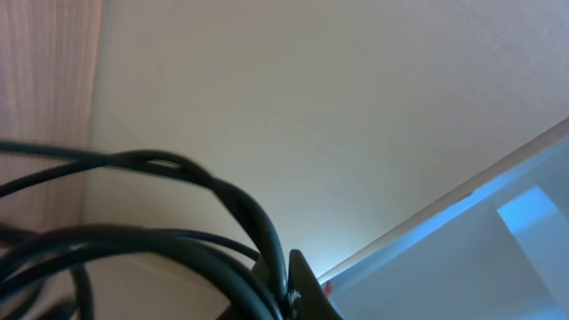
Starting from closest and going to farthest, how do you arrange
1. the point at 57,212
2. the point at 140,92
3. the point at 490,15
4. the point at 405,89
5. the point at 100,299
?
the point at 490,15, the point at 405,89, the point at 140,92, the point at 57,212, the point at 100,299

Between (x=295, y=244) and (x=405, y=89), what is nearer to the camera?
(x=405, y=89)

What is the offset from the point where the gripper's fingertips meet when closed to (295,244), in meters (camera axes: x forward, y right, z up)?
(0.691, 0.029, -0.193)

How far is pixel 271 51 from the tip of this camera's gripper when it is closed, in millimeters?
437

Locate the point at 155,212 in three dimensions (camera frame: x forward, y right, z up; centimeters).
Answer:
(79.9, -36.2, -14.5)

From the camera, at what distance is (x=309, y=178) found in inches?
24.85

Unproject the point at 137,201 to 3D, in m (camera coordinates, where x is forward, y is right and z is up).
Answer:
(0.781, -0.402, -0.110)

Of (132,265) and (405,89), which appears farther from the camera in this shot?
(132,265)

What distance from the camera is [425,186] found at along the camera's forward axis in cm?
59.6

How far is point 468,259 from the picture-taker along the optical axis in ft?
4.966

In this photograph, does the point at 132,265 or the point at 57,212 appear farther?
the point at 132,265

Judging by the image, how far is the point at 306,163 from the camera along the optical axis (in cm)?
60.8

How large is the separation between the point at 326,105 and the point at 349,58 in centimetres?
9.2

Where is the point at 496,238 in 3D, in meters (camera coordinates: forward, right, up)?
(1.387, 1.028, -0.379)

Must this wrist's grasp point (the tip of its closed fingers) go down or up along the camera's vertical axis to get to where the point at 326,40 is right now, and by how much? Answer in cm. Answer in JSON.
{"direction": "up", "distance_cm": 22.3}

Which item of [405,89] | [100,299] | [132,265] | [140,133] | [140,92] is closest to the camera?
[405,89]

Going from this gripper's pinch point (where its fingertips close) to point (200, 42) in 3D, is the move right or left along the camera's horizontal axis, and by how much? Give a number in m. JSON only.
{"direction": "left", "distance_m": 0.142}

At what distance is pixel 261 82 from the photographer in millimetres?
511

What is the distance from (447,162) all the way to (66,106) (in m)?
0.706

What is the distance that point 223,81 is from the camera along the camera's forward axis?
521 mm

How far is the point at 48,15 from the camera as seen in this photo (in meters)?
0.368

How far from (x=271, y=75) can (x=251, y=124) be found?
11.1cm

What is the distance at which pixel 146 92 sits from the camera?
560 millimetres

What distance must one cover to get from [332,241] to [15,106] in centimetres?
68.0

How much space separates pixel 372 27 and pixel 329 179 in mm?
311

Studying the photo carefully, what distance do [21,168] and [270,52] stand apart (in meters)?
0.455

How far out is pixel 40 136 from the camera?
0.477 meters
